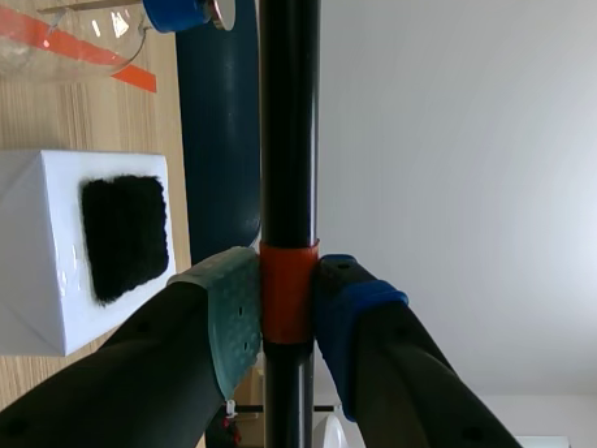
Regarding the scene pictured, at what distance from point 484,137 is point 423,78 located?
0.264 meters

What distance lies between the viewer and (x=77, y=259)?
29.1 cm

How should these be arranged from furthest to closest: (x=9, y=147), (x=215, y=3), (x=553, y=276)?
(x=553, y=276)
(x=9, y=147)
(x=215, y=3)

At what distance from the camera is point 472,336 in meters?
2.125

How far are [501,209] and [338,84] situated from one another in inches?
26.97

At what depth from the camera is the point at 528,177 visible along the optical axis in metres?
1.530

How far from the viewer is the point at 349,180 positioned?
62.89 inches

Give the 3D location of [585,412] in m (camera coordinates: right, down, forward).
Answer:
(1.439, 0.940, 2.378)

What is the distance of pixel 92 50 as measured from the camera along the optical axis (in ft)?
1.102

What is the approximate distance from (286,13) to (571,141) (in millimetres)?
1557

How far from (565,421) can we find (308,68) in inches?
110.23

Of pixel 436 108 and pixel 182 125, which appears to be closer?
pixel 182 125

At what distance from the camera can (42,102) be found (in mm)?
394

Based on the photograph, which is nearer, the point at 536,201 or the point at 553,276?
the point at 536,201

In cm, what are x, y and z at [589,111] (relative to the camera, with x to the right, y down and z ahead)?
(80.5, -31.2, 136.2)

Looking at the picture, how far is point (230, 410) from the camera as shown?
1.800 metres

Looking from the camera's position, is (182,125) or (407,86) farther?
(407,86)

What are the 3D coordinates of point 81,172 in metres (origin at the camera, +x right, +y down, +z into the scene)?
(-0.124, -0.029, 0.302)

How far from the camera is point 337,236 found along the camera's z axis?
176.7cm

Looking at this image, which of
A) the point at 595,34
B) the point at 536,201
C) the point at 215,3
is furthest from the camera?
the point at 536,201

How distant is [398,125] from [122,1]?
47.77 inches

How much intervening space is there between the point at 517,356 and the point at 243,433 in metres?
1.306

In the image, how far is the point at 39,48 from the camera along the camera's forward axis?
332 mm
